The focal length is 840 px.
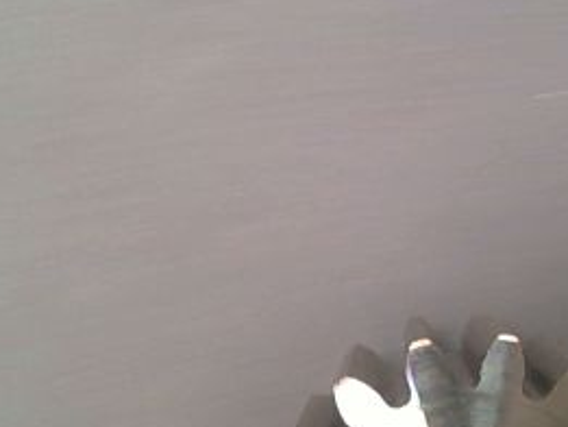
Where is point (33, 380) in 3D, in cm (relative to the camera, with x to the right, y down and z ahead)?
(-3.5, 2.4, 12.4)

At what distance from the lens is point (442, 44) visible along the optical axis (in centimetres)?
11.7

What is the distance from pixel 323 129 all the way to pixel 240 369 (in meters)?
0.04

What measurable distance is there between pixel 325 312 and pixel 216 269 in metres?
0.02

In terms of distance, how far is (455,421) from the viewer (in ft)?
0.25

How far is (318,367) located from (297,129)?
0.03 m

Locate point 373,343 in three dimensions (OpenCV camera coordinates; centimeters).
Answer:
(1.3, 1.8, 11.7)

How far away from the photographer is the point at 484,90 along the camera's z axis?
0.12m

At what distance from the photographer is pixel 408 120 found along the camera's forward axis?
0.384 feet

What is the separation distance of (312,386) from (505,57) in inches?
2.11

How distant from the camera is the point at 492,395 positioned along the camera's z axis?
7.7cm

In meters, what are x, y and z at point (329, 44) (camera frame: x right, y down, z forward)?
(0.007, -0.024, 0.119)

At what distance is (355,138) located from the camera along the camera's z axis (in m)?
0.12

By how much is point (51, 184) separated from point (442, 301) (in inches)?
2.29

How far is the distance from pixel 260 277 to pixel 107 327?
0.02m

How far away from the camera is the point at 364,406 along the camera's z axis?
8.0 centimetres

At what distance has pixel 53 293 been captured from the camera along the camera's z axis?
0.407 ft

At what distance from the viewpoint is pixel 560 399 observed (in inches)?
3.06
